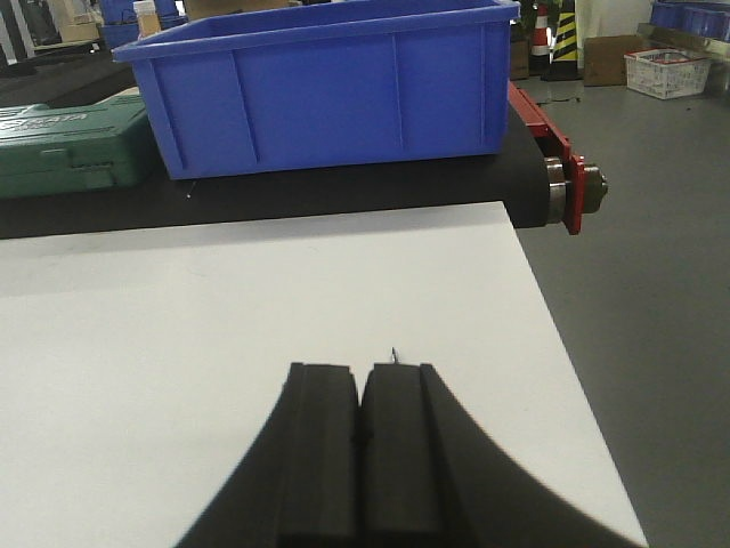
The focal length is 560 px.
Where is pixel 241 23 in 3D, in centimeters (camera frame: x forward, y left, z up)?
(95.9, 21.0, 38.8)

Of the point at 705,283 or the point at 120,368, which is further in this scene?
the point at 705,283

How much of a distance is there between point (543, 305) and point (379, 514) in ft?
1.441

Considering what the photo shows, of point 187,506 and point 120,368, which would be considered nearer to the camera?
point 187,506

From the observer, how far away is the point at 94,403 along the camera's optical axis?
0.438 m

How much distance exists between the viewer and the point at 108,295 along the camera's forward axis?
591mm

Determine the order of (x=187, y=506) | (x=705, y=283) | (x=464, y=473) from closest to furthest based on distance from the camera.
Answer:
(x=464, y=473)
(x=187, y=506)
(x=705, y=283)

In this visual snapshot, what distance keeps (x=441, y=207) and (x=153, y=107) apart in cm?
38.4

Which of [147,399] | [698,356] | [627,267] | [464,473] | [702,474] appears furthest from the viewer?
[627,267]

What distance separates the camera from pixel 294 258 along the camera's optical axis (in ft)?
2.025

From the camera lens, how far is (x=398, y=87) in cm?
67.6

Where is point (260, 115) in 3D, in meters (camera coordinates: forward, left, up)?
(0.708, 0.131, 0.172)

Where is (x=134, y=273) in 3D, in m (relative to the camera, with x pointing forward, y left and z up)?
(0.626, 0.256, -0.022)

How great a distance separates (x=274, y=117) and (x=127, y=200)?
23.0 centimetres

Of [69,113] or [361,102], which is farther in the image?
[69,113]

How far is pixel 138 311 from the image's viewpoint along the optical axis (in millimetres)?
554

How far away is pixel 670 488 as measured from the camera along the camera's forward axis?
1.163 metres

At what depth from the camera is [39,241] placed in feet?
2.409

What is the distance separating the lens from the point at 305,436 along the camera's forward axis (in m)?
0.089

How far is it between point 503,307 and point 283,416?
42.0cm

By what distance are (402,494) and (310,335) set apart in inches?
16.28

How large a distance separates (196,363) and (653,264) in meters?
1.805

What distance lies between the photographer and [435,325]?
480 mm
